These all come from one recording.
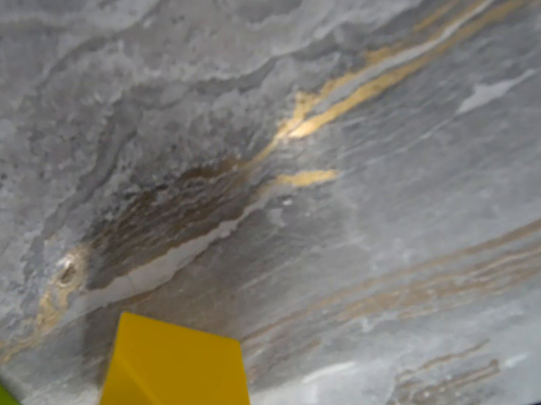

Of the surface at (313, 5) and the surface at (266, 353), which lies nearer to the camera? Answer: surface at (313, 5)
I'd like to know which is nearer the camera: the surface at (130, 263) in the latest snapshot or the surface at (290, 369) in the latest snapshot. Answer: surface at (130, 263) in the latest snapshot
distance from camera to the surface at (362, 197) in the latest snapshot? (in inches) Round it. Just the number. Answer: 3
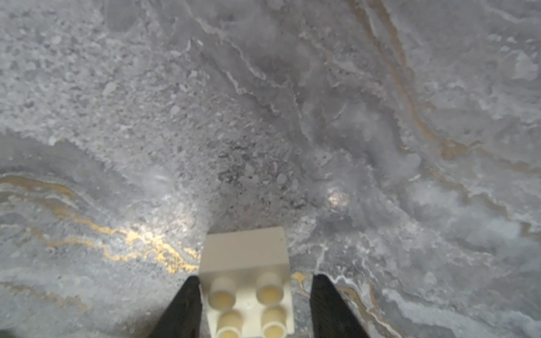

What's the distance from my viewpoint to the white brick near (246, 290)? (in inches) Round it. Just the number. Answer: 4
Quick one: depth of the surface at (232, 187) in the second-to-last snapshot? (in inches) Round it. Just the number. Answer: 3
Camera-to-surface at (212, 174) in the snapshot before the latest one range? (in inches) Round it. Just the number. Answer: 3
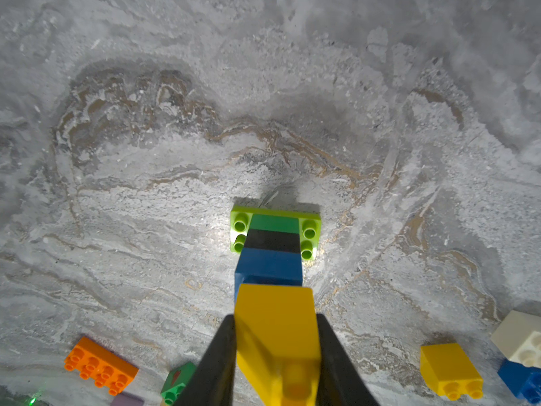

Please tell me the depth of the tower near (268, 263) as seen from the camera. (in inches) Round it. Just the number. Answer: 4
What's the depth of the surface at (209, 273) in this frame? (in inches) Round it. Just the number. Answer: 8
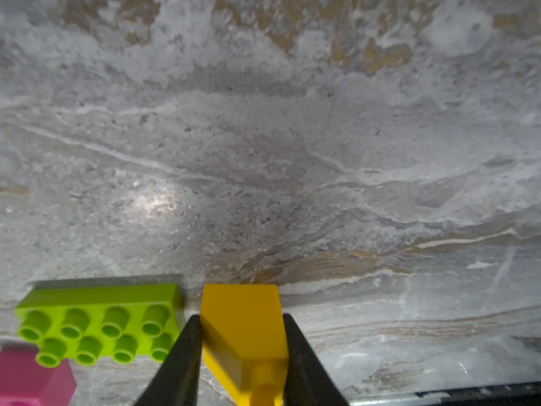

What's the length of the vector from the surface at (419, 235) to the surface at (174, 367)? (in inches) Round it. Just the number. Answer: 4
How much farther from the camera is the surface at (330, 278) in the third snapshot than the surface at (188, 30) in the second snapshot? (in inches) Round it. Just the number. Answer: 4
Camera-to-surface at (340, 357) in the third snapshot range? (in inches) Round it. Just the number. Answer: 3
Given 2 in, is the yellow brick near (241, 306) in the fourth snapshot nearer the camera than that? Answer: no
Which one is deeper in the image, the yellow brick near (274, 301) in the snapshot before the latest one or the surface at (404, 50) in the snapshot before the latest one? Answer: surface at (404, 50) in the snapshot before the latest one
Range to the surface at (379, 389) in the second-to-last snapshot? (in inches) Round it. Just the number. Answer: 9
